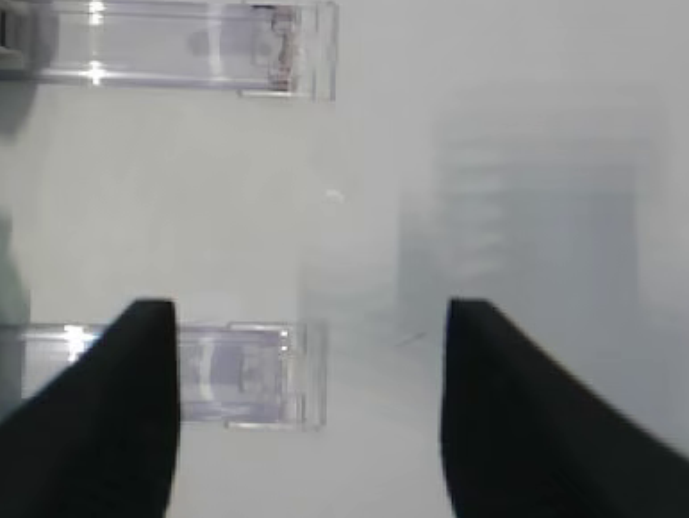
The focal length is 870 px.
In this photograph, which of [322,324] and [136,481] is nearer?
[136,481]

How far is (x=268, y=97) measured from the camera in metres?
0.335

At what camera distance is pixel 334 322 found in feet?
1.111

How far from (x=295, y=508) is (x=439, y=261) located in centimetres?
10.8

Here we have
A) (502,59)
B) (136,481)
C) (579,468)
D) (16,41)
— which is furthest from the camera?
(502,59)

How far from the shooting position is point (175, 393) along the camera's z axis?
124 mm

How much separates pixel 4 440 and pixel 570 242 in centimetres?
28.6

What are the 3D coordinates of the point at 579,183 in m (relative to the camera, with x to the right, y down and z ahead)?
(0.091, -0.030, 0.341)

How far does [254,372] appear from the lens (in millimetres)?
338

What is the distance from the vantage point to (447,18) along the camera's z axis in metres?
0.337

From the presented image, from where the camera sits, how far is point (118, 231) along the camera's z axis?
13.14 inches

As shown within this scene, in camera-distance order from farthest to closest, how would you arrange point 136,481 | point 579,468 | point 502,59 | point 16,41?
point 502,59
point 16,41
point 136,481
point 579,468

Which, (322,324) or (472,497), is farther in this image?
(322,324)

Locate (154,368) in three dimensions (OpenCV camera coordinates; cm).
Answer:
(-2.3, 1.3, 10.5)

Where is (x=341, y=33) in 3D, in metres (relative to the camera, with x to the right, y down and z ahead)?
(-0.001, -0.088, 0.335)

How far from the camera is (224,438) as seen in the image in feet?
1.110

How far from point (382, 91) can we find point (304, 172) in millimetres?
44

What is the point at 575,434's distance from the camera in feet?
0.280

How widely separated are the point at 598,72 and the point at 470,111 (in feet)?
0.172

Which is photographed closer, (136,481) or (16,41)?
(136,481)

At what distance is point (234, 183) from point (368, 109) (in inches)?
2.34

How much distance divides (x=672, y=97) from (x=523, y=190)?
0.224 feet

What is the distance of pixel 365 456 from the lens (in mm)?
341
